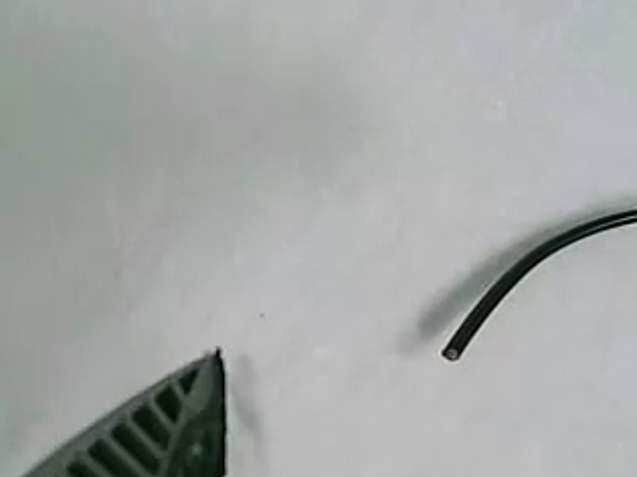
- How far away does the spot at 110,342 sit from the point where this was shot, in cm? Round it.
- Approximately 18 centimeters
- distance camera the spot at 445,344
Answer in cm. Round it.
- Approximately 21 centimeters
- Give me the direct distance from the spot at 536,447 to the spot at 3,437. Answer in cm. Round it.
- Approximately 12 centimeters
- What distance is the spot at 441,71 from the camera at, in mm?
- Approximately 228 millimeters
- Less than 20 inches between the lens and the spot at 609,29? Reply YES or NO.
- YES
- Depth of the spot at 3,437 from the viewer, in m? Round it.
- Approximately 0.17 meters
